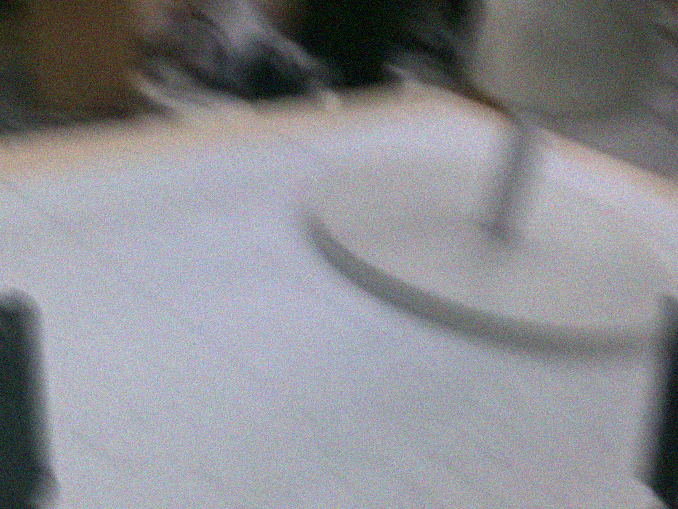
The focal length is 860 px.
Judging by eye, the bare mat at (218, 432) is 11.6 inches from the camera.
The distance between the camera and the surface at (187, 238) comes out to 16.6 inches.
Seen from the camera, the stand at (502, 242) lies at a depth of 18.2 inches.
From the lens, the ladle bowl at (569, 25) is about 15.5 inches away.
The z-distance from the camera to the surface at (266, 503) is 10.5 inches.
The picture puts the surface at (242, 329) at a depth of 14.1 inches.
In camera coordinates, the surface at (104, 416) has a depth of 11.4 inches.
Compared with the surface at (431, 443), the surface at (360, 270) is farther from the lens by 3.8 inches.
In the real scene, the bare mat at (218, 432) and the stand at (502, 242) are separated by 8.7 inches, point to point.
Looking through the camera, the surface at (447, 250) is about 17.4 inches away.
